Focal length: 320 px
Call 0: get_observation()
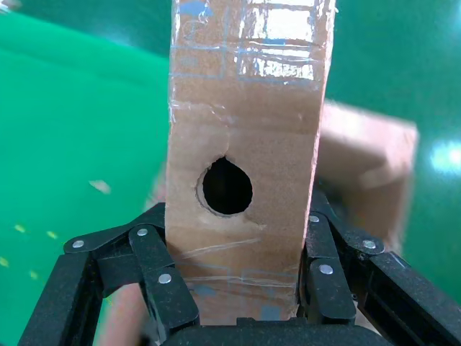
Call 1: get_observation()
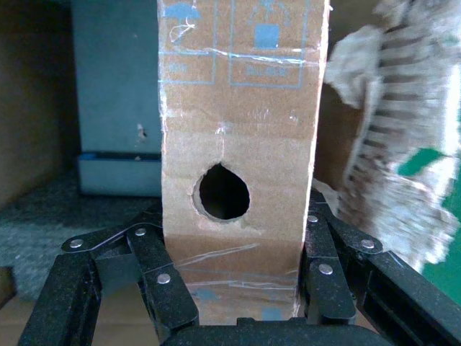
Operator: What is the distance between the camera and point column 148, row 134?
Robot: 0.34 metres.
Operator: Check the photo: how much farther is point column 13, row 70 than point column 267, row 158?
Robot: 0.20 metres.
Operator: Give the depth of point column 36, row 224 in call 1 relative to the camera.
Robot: 0.28 metres.
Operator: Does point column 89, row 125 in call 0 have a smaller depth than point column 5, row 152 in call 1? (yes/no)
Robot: No.
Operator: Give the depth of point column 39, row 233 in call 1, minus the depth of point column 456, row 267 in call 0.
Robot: -0.24 metres.
